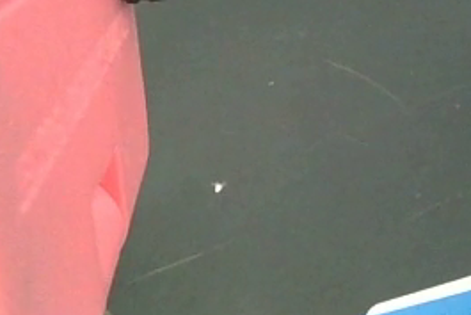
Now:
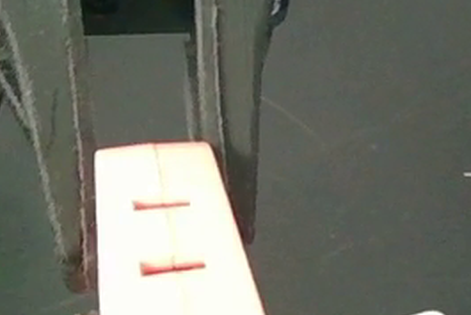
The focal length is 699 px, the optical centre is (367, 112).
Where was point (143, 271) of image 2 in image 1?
moved
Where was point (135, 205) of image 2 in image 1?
moved
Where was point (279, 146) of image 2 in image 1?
[362, 111]
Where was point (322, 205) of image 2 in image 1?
[407, 166]
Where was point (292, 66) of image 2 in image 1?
[371, 34]
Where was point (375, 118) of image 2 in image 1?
[458, 78]
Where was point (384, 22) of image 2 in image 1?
out of view
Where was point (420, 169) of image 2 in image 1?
out of view
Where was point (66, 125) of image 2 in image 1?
moved
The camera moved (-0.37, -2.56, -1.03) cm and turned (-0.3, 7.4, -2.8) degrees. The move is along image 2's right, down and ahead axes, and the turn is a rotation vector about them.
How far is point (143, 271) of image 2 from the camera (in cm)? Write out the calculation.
Same point in image 1: it moved, so can't triangulate
Depth ≈ 7.9 cm
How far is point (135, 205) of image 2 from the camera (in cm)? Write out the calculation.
Same point in image 1: it moved, so can't triangulate
Depth ≈ 8.8 cm
